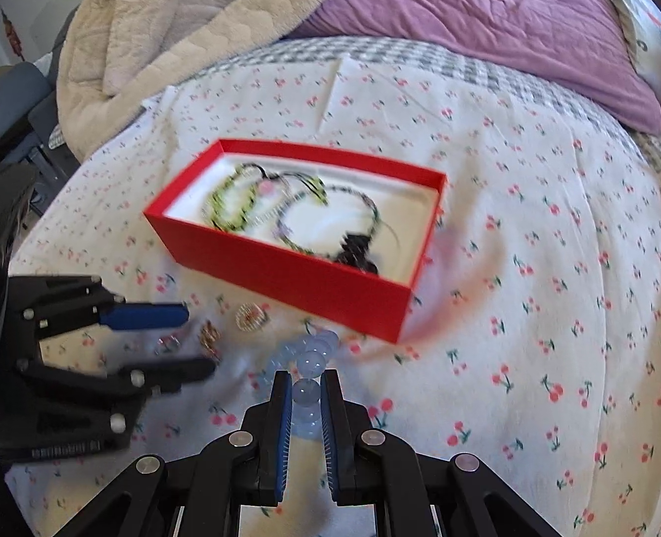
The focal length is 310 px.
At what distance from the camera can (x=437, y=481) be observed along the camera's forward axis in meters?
0.059

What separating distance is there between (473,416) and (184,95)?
0.544 m

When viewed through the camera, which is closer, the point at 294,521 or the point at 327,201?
the point at 294,521

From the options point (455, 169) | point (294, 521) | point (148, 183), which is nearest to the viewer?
point (294, 521)

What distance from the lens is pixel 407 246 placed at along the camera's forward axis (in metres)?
0.167

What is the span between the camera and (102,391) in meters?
0.096

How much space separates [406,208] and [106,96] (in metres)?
0.795

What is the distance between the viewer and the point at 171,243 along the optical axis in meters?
0.195

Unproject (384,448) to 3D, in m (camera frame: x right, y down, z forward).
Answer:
(0.015, 0.046, 0.068)

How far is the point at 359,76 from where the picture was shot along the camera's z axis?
312 mm

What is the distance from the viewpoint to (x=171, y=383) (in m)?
0.130

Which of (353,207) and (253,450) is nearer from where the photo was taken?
(253,450)

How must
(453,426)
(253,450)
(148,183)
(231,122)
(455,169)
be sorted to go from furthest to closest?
(231,122), (148,183), (455,169), (453,426), (253,450)

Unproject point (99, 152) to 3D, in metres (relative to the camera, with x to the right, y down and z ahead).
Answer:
(-0.402, -0.224, 0.400)

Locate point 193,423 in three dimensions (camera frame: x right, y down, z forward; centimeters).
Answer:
(-8.1, 9.0, 15.0)

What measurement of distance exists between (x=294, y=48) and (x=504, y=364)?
0.507 metres

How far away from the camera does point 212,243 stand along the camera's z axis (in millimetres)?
167

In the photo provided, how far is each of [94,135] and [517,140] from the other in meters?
0.751

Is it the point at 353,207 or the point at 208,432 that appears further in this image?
the point at 353,207

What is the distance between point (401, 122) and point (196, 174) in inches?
8.27

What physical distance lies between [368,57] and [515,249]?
322mm

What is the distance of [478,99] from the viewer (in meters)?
0.281

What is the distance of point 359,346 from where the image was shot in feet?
0.551
